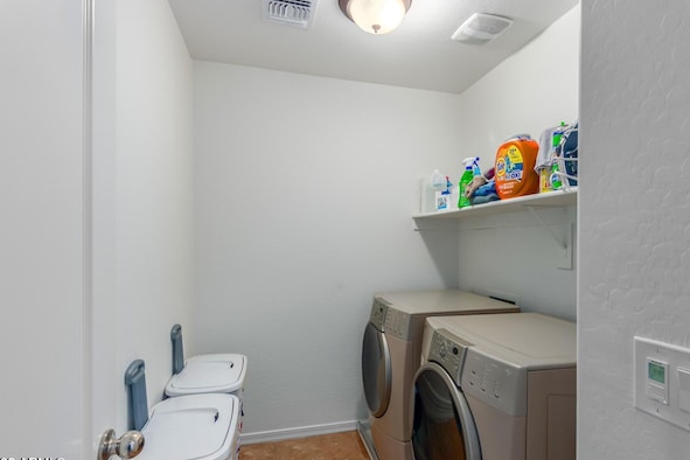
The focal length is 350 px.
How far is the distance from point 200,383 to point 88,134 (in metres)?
1.36

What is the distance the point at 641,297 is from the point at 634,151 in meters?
0.28

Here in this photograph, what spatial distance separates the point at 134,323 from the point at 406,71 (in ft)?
6.93

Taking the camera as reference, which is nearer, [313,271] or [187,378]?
[187,378]

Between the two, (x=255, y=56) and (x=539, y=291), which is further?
(x=255, y=56)

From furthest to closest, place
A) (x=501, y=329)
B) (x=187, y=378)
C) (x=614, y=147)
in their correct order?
(x=187, y=378) > (x=501, y=329) > (x=614, y=147)

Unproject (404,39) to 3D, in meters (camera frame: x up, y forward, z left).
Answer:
(1.07, 1.95, -0.34)

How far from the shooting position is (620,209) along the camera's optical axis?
683mm

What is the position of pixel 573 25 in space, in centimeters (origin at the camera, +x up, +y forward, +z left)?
(99, 165, -110)

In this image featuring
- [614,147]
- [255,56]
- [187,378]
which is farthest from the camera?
[255,56]

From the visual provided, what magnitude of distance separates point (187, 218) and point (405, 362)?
1474 mm

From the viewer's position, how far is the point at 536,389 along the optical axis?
953 millimetres

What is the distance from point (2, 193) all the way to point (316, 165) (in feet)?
6.61

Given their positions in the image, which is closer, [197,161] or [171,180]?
[171,180]

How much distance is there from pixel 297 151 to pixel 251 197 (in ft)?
1.44

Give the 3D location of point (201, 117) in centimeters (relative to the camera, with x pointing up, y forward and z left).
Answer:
(72, 225, 91)

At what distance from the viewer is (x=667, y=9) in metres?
0.60

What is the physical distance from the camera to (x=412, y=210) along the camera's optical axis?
101 inches

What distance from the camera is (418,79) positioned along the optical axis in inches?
96.1

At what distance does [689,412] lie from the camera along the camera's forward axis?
556mm

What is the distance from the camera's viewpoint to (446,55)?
6.94 ft

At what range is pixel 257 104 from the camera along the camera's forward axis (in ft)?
7.65

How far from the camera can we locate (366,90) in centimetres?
250
